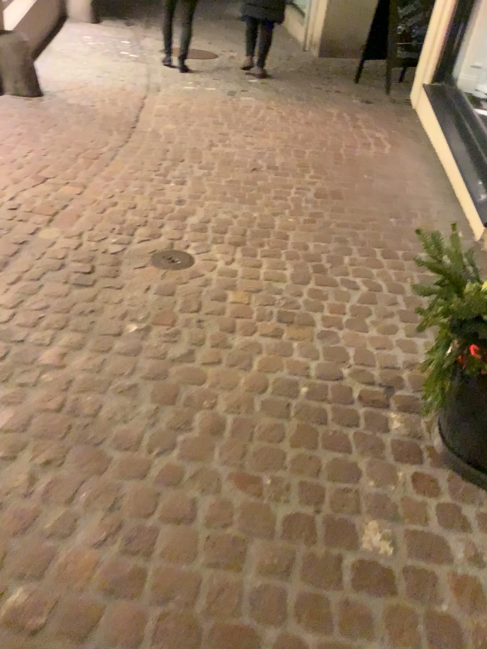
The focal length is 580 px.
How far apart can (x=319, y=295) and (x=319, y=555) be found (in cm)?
130

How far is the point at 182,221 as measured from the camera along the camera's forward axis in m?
3.03

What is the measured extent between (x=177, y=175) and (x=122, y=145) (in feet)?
2.18

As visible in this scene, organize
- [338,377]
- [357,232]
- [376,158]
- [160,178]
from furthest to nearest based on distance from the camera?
[376,158]
[160,178]
[357,232]
[338,377]

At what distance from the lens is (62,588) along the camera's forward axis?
127 cm

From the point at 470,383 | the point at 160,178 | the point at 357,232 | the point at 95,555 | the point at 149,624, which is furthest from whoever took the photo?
the point at 160,178

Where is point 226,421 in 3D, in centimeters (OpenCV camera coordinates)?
(-5, 30, 178)

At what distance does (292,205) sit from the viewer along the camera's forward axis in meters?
3.36

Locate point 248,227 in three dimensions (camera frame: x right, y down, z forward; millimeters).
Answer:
(26, -512, 3044)

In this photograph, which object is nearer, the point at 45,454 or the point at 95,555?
the point at 95,555

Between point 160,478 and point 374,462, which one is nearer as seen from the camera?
point 160,478

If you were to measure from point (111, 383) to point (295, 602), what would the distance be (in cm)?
90

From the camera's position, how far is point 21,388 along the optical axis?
5.95ft

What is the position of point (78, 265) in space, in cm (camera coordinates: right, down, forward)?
(-72, -26, 252)

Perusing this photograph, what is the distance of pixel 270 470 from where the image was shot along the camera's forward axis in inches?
64.0

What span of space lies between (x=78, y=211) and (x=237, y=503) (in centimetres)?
201

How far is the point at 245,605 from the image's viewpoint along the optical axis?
1.28 m

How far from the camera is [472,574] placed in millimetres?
1402

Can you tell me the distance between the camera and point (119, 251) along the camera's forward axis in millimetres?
2680

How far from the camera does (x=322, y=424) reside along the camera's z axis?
1.82 meters

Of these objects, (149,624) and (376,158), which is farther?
(376,158)

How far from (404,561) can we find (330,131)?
160 inches

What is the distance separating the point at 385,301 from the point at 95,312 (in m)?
1.22
